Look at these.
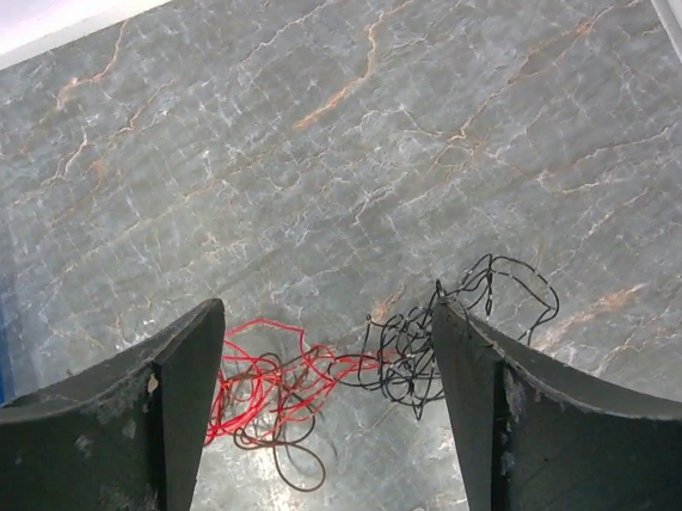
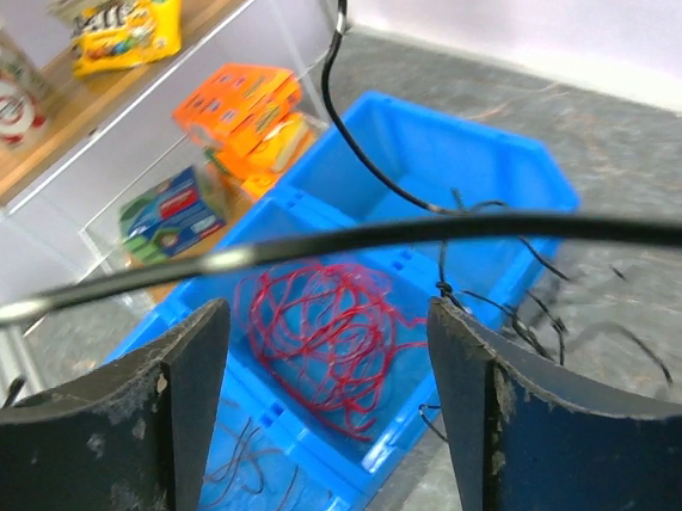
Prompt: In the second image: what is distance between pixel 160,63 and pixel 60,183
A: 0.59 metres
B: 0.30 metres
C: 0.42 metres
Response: B: 0.30 metres

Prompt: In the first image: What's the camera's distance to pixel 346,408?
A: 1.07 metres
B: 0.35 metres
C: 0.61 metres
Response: B: 0.35 metres

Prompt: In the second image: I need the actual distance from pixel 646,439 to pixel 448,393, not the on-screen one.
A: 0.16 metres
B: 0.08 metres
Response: B: 0.08 metres

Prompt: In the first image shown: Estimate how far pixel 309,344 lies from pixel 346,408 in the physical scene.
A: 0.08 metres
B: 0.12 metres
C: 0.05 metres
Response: C: 0.05 metres

